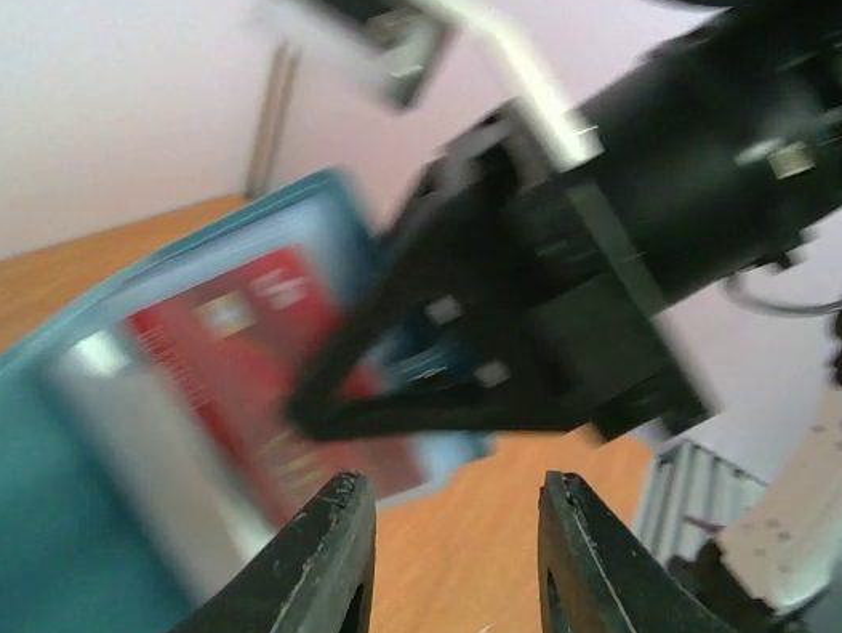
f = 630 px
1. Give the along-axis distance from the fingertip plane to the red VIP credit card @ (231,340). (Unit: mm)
About 73 mm, forward only.
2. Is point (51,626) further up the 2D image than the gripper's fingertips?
No.
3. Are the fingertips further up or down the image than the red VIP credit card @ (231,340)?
In the image, the fingertips appear further down.
